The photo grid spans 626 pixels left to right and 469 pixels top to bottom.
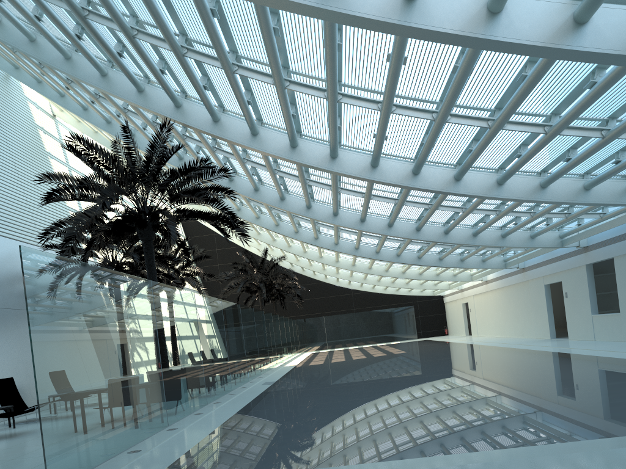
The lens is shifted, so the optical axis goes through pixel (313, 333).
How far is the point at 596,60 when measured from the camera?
20.0 ft

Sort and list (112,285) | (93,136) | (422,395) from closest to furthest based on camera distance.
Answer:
1. (112,285)
2. (422,395)
3. (93,136)

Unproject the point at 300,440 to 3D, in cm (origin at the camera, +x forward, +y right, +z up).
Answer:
(711, -17, -143)

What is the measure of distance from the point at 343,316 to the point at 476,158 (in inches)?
1232

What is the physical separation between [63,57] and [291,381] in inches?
411

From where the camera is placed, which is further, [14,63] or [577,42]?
[14,63]

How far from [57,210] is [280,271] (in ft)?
43.3

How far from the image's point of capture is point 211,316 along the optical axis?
13.8m

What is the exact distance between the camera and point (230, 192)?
530 inches

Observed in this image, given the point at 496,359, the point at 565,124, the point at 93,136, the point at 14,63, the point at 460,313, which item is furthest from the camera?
the point at 460,313

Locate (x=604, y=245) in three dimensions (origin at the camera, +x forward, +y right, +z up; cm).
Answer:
(1683, 920, 277)

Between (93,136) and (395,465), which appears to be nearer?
(395,465)

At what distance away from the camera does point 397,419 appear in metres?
7.86

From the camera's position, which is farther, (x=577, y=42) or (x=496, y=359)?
(x=496, y=359)

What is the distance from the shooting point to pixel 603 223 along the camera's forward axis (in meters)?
16.6

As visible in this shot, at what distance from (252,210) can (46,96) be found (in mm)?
8514

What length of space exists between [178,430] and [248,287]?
23.0 m

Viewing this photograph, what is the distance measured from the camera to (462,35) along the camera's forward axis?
19.7 feet

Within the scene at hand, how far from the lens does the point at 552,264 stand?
20.8 m

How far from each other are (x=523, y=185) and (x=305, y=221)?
10.8 m

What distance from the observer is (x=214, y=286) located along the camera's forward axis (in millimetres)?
43597

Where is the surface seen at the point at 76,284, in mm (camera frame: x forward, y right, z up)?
(6776, -3004, 628)

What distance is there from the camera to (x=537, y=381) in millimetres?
10149
